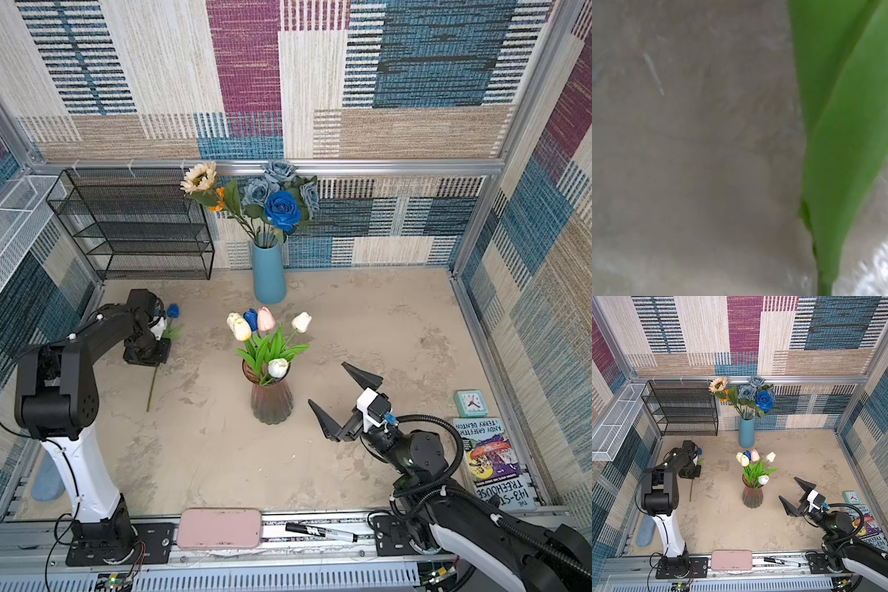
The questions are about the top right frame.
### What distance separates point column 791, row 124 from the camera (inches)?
3.5in.

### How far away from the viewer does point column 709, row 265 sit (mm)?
112mm.

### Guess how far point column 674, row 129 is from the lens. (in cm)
10.3cm.

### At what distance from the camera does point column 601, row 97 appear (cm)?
11.0cm.

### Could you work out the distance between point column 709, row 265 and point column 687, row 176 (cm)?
3.2cm.

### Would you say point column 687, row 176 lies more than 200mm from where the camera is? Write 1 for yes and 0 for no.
0

